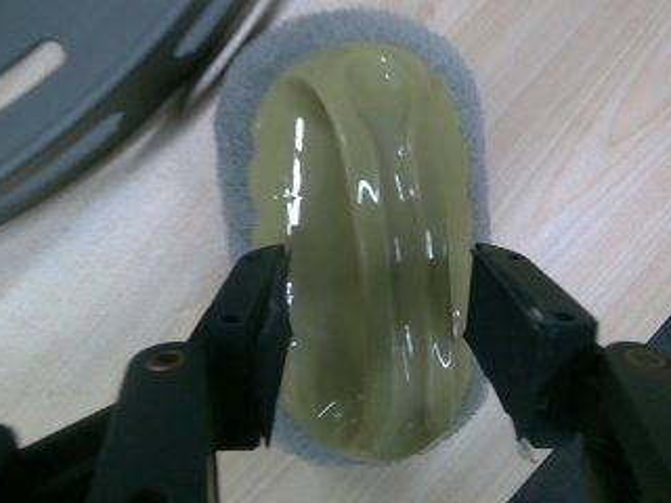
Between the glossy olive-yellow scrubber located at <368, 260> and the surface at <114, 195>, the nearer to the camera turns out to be the glossy olive-yellow scrubber located at <368, 260>.
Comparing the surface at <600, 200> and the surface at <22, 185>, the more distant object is the surface at <600, 200>.
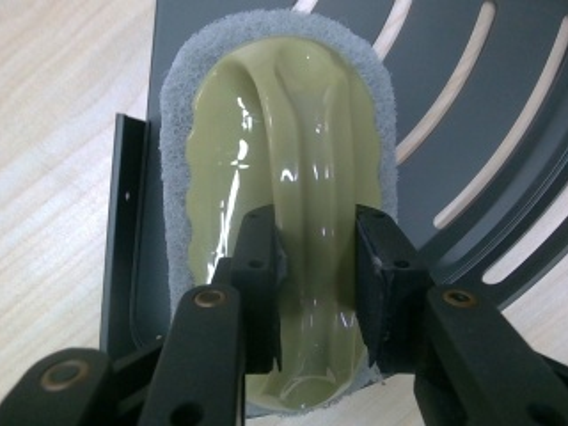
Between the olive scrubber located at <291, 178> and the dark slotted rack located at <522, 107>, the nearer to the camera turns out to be the olive scrubber.
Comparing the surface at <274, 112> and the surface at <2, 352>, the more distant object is the surface at <2, 352>.
